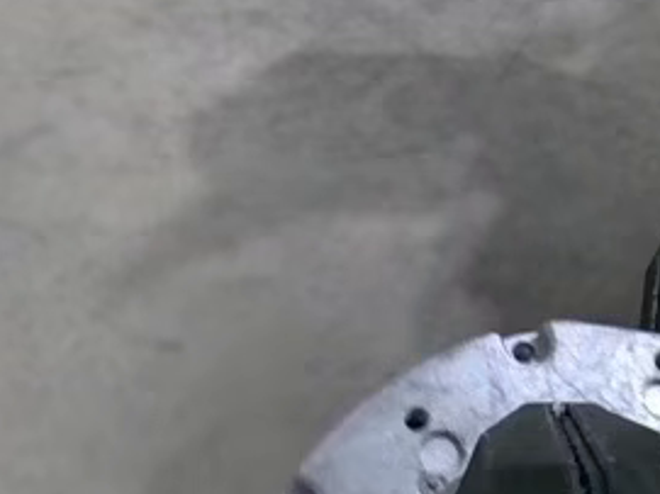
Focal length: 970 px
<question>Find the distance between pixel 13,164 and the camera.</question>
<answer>~18.2 centimeters</answer>
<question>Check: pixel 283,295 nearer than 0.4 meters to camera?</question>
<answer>yes</answer>
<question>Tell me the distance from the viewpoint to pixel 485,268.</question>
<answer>~16.5 centimeters</answer>
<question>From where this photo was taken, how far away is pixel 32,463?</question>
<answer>~14.1 centimeters</answer>
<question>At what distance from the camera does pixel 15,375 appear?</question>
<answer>~15.1 centimeters</answer>
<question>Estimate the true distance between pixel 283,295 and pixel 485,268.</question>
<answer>~3.5 centimeters</answer>
